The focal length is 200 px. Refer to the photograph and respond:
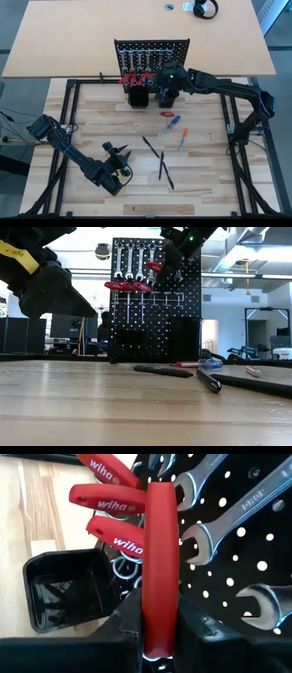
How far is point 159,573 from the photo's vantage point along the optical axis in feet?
0.25

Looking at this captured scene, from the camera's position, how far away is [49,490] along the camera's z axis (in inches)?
17.10

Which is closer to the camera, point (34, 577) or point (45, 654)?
point (45, 654)

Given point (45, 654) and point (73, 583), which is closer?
point (45, 654)

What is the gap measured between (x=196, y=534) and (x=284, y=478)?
5.5cm

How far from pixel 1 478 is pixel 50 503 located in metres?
0.10

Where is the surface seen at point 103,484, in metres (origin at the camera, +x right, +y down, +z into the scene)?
(-0.035, -0.064, 0.160)

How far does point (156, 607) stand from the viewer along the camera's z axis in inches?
3.02

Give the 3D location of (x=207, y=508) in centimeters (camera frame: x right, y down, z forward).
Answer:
(4.2, -3.7, 13.7)

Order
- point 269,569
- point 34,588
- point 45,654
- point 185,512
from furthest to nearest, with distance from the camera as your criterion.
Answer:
point 34,588 > point 185,512 > point 269,569 > point 45,654

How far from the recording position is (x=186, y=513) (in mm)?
152

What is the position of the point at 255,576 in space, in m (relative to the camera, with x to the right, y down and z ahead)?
(0.068, 0.008, 0.125)

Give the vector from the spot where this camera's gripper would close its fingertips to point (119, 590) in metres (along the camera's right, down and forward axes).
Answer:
(-0.043, 0.019, 0.167)

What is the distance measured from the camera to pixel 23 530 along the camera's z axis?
36.4cm

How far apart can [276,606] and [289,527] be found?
4.4 centimetres

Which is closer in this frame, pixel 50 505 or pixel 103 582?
pixel 103 582

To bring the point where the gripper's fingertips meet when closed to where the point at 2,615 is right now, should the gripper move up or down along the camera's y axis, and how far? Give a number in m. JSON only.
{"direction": "down", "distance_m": 0.060}

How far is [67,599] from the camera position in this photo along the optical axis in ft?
0.94

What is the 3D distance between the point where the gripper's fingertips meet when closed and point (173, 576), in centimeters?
3.6

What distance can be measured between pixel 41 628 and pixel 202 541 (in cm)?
21.2

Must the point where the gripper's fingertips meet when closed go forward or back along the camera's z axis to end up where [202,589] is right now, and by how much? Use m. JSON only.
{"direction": "forward", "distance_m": 0.051}

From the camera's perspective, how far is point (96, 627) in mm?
342

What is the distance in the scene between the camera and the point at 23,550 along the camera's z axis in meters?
0.35

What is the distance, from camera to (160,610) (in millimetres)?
77

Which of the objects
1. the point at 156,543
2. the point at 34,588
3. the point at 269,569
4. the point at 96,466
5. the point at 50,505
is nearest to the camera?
the point at 156,543

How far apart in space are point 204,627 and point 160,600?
19mm

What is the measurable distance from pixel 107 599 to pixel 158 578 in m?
0.22
